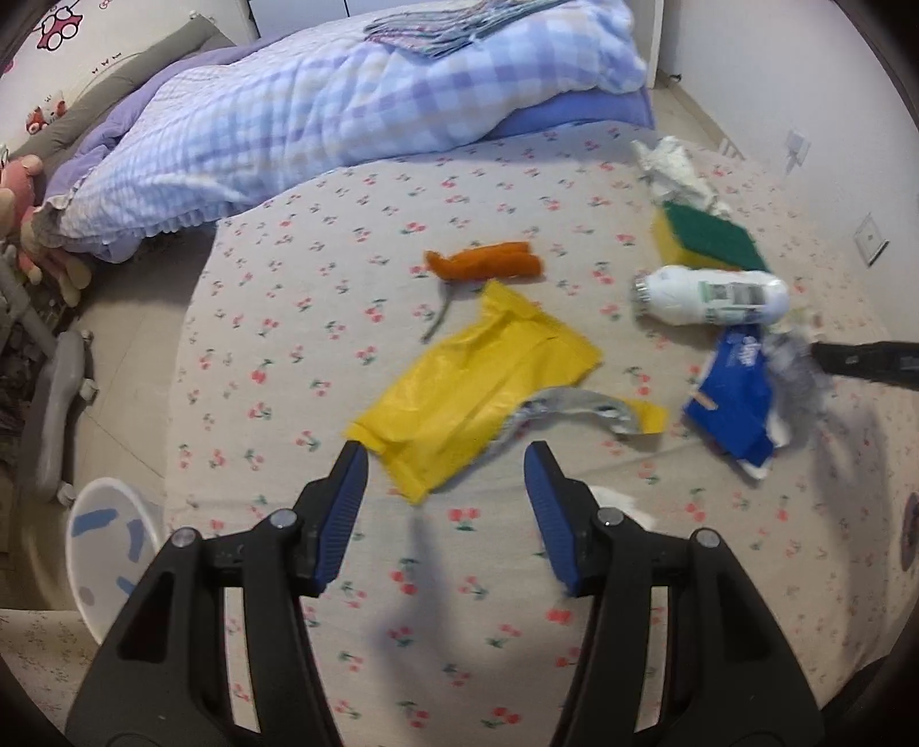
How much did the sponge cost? I can't tell the sponge's price from a photo.
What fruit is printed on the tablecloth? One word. Cherries
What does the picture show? A gripper reaches over a cloth-covered surface scattered with wrappers, a white bottle, a sponge and other litter, with a bed behind it.
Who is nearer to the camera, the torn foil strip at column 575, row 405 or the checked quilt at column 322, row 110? torn foil strip
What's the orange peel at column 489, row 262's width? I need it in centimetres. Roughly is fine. 2
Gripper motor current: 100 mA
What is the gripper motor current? 100 mA
